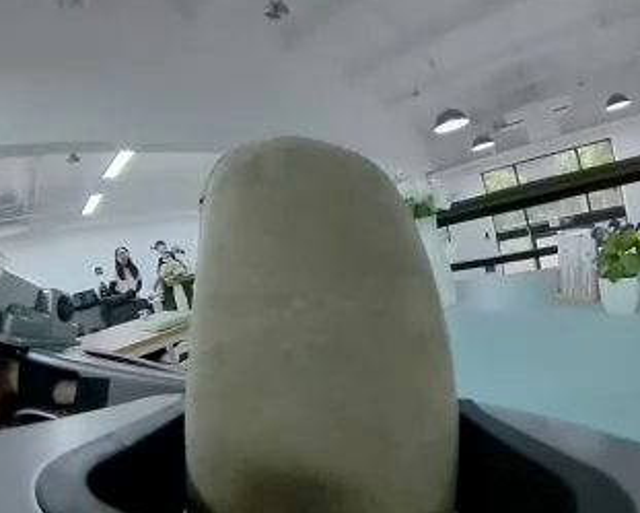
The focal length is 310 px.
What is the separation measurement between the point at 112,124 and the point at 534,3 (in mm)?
5023

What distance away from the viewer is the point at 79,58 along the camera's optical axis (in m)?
1.93

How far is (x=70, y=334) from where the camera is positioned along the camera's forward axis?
17.7 cm

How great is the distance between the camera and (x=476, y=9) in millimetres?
3075

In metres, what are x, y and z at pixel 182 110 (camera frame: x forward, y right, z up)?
(2.656, -1.310, 1.378)

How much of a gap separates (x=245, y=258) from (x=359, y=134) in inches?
193.67

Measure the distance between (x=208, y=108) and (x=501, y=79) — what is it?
460.0cm

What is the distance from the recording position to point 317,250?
0.311 ft

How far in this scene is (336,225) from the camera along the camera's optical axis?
0.322ft

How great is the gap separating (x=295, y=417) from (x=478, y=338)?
540 millimetres

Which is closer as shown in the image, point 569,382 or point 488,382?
point 569,382

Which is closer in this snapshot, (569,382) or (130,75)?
(569,382)

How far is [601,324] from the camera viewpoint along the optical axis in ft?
1.30

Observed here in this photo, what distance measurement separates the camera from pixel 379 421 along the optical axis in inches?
3.22

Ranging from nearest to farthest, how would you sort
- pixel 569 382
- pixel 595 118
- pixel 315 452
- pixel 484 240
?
pixel 315 452 → pixel 569 382 → pixel 595 118 → pixel 484 240

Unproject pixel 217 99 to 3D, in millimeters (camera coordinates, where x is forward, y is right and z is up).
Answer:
(2929, -1066, 1608)

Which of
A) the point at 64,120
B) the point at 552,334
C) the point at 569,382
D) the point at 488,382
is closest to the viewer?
the point at 569,382

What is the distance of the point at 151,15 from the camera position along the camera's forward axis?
2.31 meters

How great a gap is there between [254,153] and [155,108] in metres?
3.06

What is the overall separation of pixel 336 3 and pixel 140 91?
230.6 cm

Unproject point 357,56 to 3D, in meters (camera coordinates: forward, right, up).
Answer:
(3.830, 0.499, 2.753)

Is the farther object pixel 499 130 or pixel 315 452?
pixel 499 130

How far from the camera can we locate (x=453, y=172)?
6222mm
